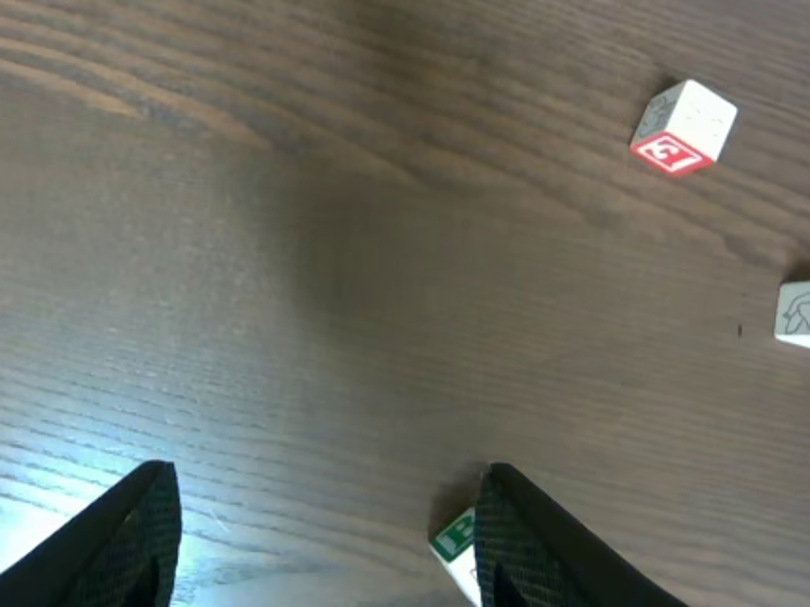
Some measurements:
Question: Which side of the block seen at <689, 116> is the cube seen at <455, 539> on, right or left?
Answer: left

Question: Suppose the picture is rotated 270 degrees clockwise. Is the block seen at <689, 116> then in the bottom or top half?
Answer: top

